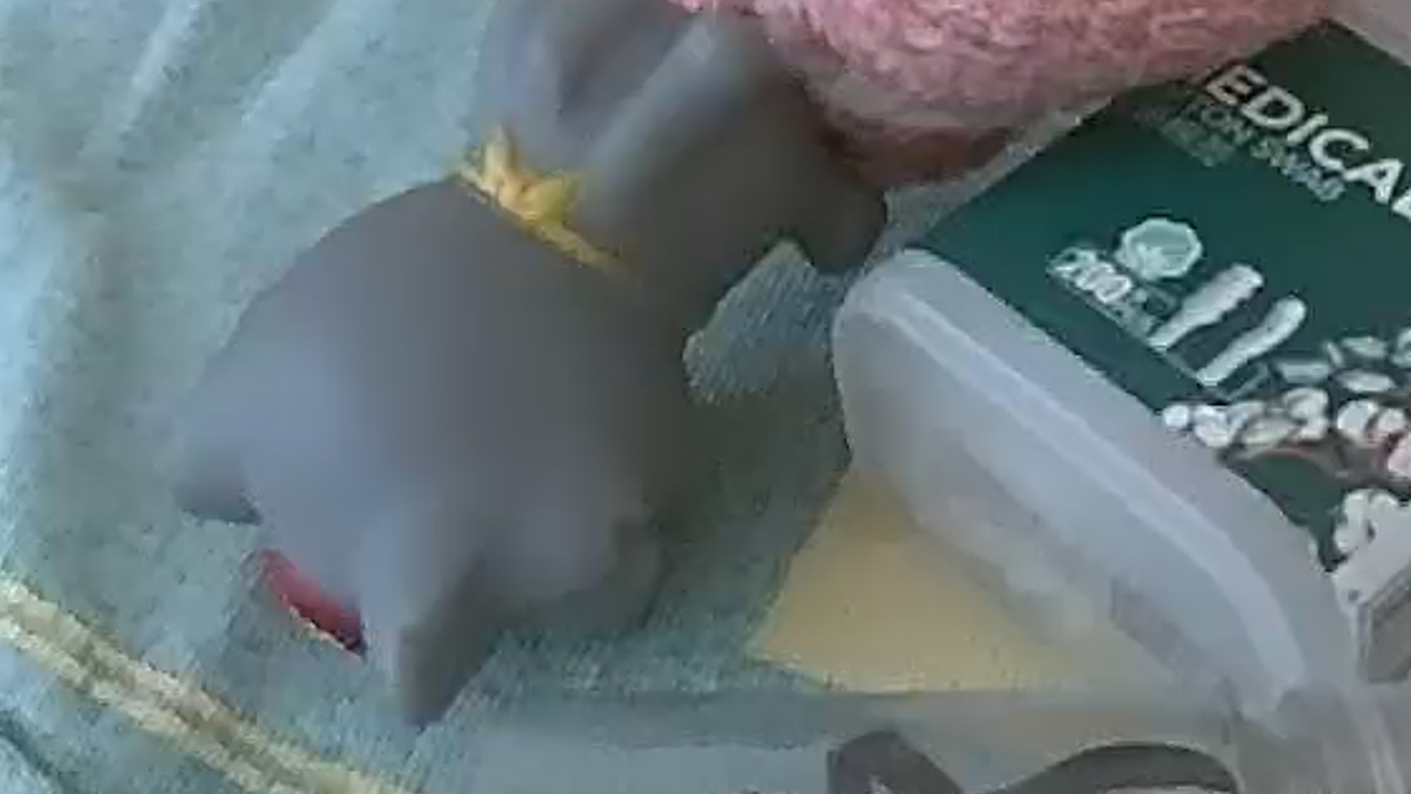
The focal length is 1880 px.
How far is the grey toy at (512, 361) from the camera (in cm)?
18.4
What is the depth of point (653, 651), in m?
0.197
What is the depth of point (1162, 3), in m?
0.163
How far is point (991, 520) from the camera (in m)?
0.183
